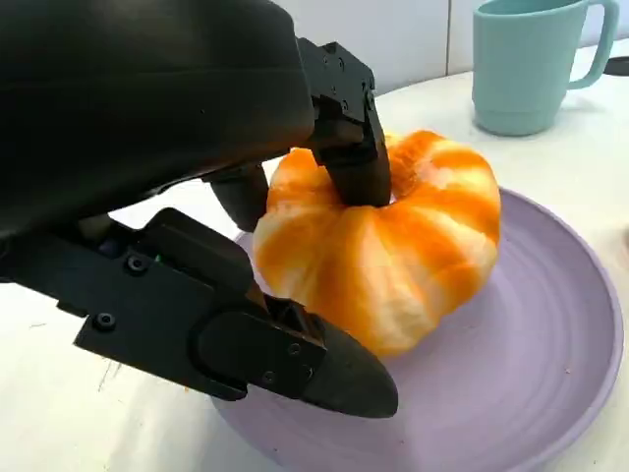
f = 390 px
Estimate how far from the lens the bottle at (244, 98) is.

not in frame

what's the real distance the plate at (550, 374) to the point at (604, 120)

27.0 centimeters

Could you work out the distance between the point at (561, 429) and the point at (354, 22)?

41.0 centimeters

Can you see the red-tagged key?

no

